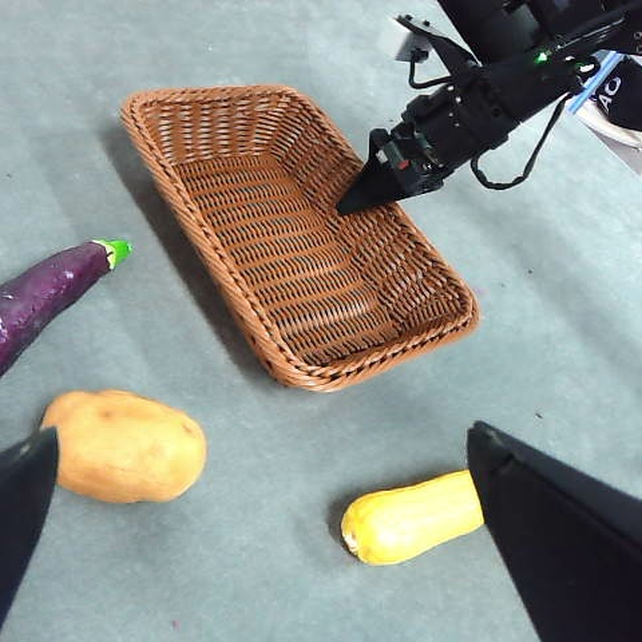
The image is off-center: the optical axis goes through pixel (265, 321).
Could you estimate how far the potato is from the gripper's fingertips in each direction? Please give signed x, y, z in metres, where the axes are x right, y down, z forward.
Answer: [-0.072, 0.040, 0.188]
